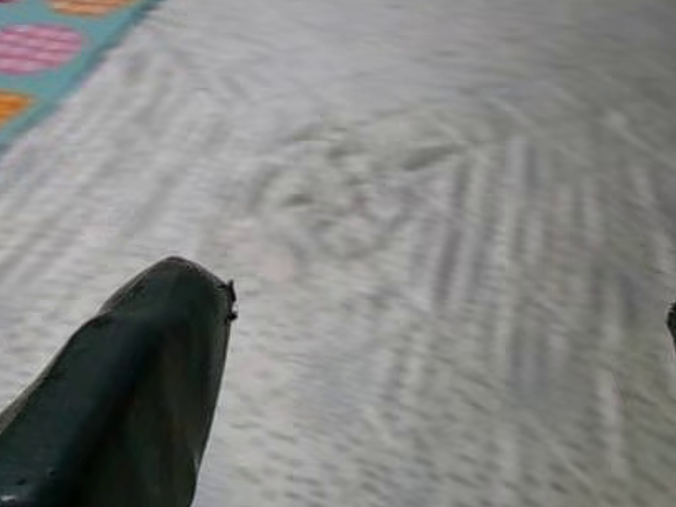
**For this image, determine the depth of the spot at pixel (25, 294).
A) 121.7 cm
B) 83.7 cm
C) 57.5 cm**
C)

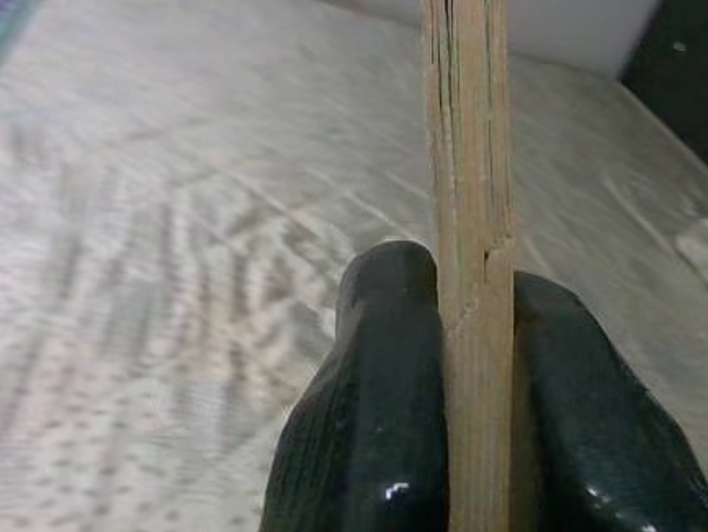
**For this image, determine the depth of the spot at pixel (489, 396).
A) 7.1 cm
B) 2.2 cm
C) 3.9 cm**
A)

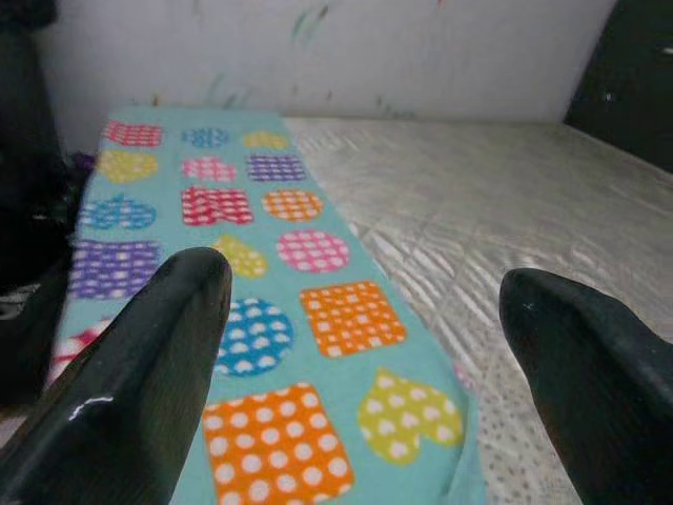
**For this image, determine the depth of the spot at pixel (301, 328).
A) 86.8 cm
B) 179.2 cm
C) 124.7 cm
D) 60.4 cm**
D)

